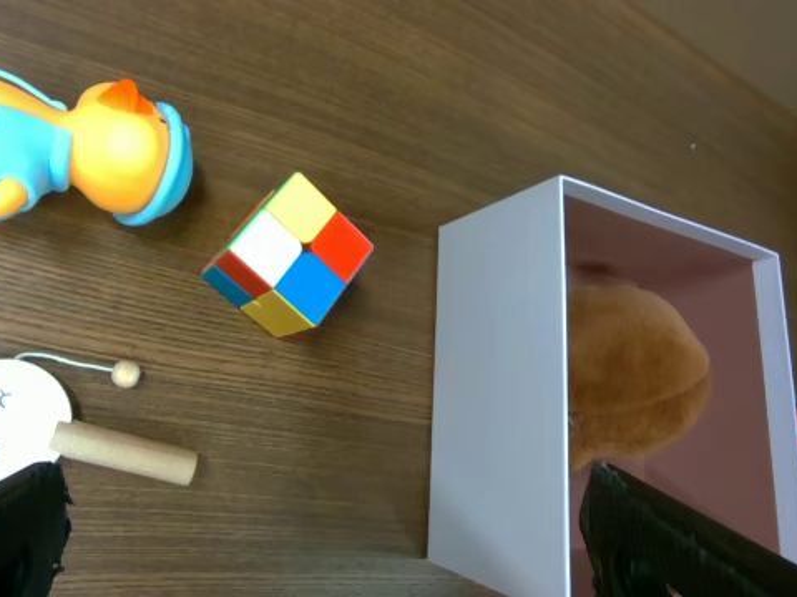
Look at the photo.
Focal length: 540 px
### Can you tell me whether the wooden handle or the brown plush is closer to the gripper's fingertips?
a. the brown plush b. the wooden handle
b.

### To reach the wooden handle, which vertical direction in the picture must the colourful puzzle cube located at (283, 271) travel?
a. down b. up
a.

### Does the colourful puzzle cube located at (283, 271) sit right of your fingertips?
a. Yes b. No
b.

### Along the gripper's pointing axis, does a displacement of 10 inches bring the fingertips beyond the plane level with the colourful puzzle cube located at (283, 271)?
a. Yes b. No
a.

